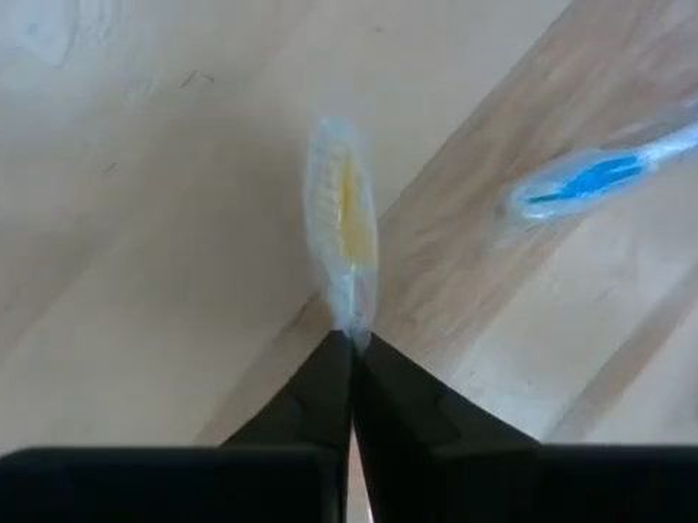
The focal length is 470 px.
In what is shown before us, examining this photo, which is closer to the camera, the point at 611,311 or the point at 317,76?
the point at 317,76

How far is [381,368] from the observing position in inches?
3.28

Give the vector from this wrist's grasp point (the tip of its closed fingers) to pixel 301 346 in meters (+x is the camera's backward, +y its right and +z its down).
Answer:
(-0.007, -0.013, 0.001)

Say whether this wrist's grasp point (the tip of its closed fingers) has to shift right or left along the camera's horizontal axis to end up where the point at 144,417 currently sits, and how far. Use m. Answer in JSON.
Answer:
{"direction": "left", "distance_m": 0.049}

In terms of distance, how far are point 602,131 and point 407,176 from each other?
0.058 metres

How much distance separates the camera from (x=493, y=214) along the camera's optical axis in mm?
126

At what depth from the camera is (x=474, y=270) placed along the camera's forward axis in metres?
0.129

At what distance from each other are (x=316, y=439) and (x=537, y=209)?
0.271ft

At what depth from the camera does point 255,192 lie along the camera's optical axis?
0.342 feet

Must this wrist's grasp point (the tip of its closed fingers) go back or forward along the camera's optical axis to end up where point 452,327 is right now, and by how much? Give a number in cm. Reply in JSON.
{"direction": "forward", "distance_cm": 2.1}

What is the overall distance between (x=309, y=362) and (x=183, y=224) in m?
0.042

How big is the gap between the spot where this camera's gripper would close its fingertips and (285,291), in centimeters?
2.1

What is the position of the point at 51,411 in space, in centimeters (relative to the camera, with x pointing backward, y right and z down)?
(-10.0, -6.7, 3.4)

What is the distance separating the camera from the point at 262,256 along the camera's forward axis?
108 millimetres

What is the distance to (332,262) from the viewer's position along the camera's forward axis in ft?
0.365

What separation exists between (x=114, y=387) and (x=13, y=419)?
2.2 centimetres

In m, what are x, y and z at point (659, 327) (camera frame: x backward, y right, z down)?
(-0.156, 0.098, 0.021)

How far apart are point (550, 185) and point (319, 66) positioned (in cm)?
6.0

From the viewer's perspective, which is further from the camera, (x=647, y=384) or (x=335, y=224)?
(x=647, y=384)

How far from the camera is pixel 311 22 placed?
10.0cm

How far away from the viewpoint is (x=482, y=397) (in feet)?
0.459

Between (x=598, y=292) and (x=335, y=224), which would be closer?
(x=335, y=224)

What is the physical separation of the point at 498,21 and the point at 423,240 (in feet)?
0.179

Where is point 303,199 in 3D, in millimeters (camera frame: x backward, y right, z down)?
(-108, -11, -14)

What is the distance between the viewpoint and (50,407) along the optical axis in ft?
0.326

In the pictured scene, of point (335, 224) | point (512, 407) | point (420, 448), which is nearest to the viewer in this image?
point (420, 448)

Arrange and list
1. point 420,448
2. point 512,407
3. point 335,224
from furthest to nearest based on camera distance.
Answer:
1. point 512,407
2. point 335,224
3. point 420,448
